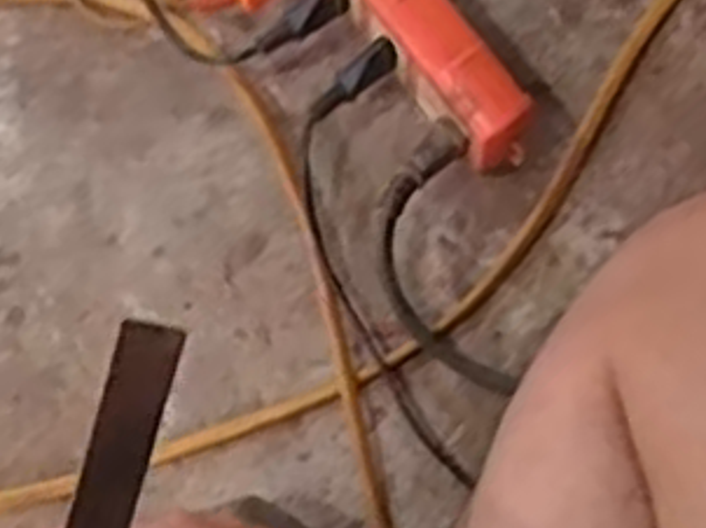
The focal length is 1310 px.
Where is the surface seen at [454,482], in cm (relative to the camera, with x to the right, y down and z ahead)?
(5.1, 11.0, 65.1)

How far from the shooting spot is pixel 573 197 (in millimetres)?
679

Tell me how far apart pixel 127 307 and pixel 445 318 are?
162 mm

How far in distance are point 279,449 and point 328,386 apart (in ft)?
0.14

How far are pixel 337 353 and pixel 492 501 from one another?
0.512 feet

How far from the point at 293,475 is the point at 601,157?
0.23m

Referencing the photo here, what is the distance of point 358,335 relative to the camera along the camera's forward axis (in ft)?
2.17

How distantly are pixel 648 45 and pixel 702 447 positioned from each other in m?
0.28

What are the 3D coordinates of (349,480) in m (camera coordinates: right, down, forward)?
(-0.002, 0.110, 0.662)

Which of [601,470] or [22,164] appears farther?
[22,164]

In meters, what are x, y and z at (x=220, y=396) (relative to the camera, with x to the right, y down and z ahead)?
(-0.066, 0.067, 0.662)

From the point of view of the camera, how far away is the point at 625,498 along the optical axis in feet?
1.61

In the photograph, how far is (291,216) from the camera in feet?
2.26

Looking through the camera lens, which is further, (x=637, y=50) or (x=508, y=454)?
(x=637, y=50)

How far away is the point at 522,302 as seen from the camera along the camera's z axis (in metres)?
0.67

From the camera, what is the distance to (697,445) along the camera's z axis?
18.46 inches

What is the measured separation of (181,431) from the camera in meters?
0.66

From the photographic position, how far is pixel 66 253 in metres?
0.69

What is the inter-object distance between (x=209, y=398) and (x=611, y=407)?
23.8 cm

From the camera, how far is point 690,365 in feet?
1.56
